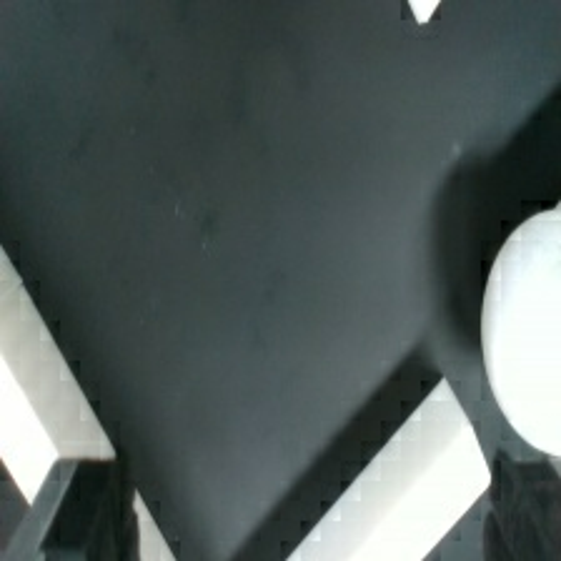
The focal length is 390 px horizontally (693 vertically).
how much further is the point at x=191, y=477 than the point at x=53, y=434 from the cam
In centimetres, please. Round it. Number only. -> 4
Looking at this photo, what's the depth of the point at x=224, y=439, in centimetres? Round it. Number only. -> 21
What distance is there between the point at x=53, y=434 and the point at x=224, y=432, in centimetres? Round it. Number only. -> 8
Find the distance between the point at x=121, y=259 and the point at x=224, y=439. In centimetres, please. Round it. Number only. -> 7
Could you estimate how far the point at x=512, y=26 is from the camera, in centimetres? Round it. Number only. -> 18
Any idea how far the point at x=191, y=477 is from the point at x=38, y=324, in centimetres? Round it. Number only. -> 9
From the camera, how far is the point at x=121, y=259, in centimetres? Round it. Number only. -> 19
